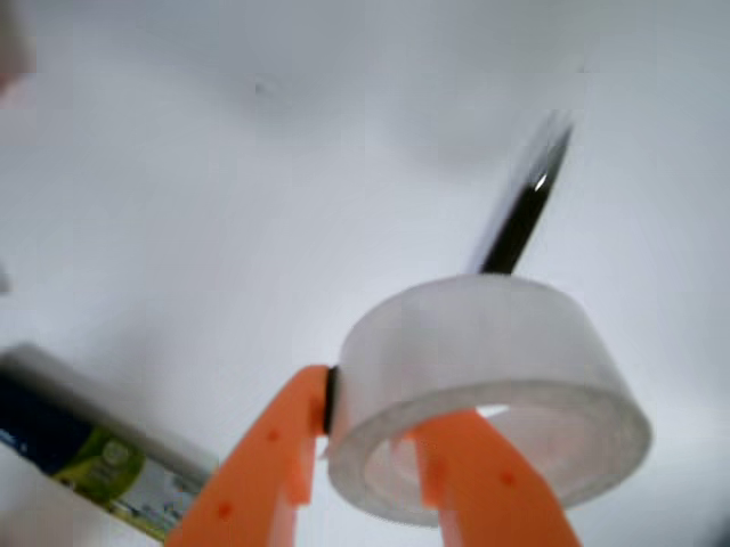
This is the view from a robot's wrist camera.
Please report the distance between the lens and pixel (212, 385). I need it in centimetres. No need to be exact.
Around 14cm.
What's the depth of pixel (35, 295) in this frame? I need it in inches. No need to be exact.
Roughly 5in.
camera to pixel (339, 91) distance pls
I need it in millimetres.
It's about 115mm away.
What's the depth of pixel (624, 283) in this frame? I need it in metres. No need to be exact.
Estimated at 0.18m.
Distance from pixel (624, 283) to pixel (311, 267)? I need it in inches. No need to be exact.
About 6in, straight-line.
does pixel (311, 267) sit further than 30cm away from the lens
nope
